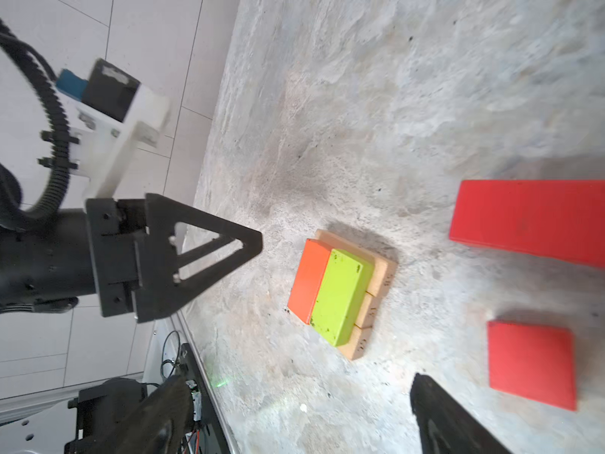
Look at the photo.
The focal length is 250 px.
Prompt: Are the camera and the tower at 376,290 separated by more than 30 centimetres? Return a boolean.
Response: false

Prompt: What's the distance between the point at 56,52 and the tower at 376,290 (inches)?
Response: roughly 22.6 inches

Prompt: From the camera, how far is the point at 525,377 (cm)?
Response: roughly 11.4 centimetres

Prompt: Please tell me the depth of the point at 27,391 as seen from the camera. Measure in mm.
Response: roughly 504 millimetres

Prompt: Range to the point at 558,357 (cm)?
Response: roughly 10.9 centimetres

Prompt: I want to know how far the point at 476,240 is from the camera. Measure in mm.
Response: roughly 124 millimetres

